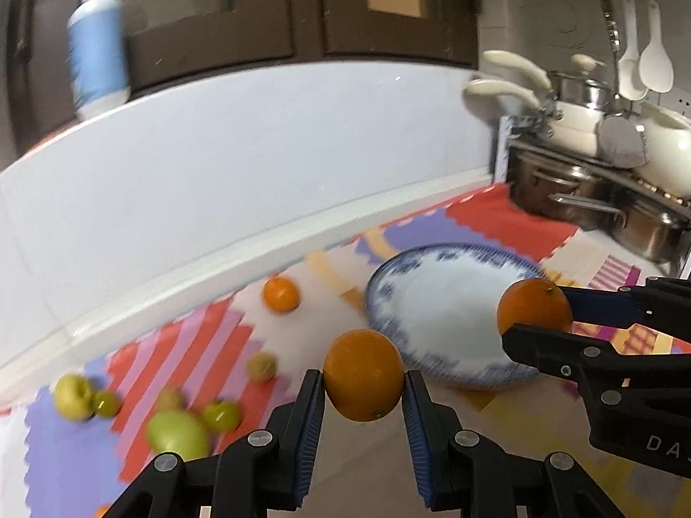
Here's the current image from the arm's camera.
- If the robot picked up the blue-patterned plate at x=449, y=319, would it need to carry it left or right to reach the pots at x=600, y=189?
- Right.
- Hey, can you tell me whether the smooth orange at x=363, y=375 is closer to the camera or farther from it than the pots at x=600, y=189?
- Closer.
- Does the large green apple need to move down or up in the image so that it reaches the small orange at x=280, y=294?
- Up.
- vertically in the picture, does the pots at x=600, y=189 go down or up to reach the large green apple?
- Down.
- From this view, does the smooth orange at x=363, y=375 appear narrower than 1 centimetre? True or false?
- False.
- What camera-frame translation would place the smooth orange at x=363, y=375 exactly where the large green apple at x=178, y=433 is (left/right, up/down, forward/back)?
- Left by 12.5 centimetres, down by 6.5 centimetres, forward by 7.0 centimetres.
